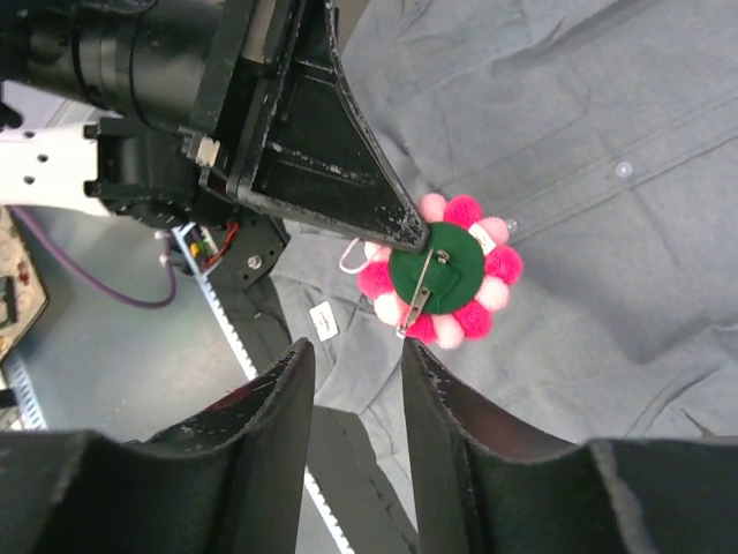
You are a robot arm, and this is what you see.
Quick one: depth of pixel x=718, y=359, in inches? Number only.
11.3
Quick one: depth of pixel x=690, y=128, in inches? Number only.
12.3
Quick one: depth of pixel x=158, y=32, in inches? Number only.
6.8
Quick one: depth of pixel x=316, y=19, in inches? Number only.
7.2
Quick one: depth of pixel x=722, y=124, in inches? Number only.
12.0
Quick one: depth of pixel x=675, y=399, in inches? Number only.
12.0
